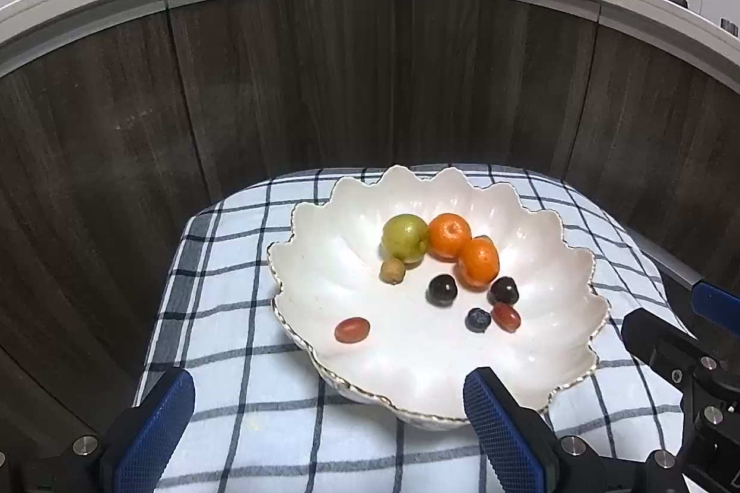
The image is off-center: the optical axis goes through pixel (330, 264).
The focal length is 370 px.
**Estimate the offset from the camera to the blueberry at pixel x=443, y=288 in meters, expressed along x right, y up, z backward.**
(0.102, -0.016, -0.309)

